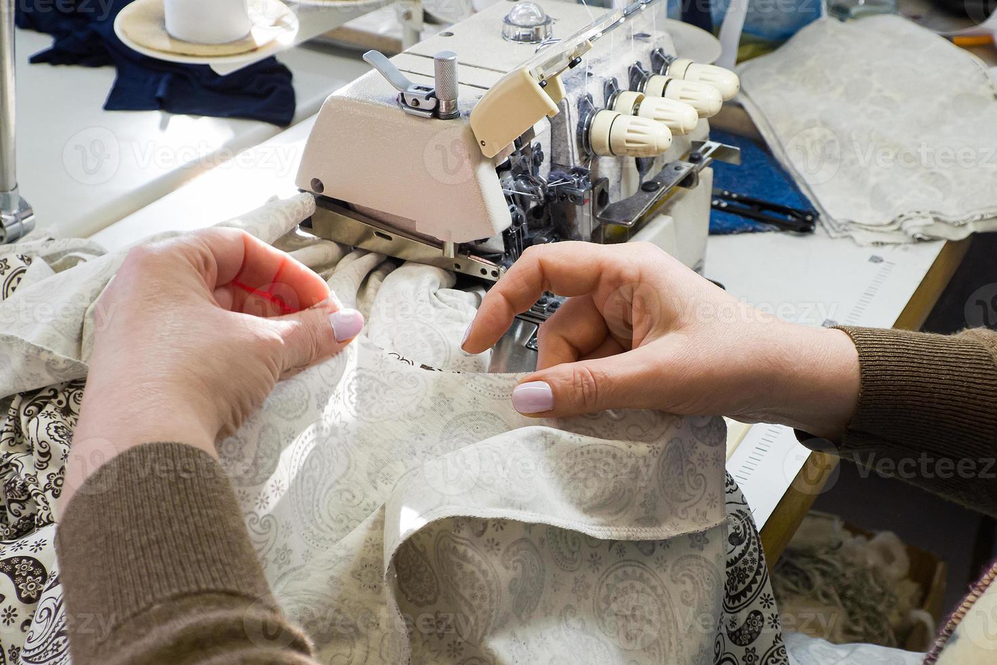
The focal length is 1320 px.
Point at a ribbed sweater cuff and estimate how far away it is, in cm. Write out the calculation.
Location: (154, 535)
Edges: (57, 556), (241, 514)
Size in the image = √((241 - 57)² + (556 - 514)²) = 189 px
True size ≈ 7.8 cm
Distance = focal length · true size / size in the image = 1320 · 7.8 / 189 = 54.5 cm
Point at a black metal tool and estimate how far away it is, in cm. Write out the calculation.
Location: (765, 212)
Edges: (713, 197), (816, 224)
Size in the image = √((816 - 713)² + (224 - 197)²) = 106 px
True size ≈ 8.0 cm
Distance = focal length · true size / size in the image = 1320 · 8.0 / 106 = 99.6 cm
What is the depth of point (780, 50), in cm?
112.2
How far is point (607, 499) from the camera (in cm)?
62.6
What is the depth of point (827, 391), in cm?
66.8
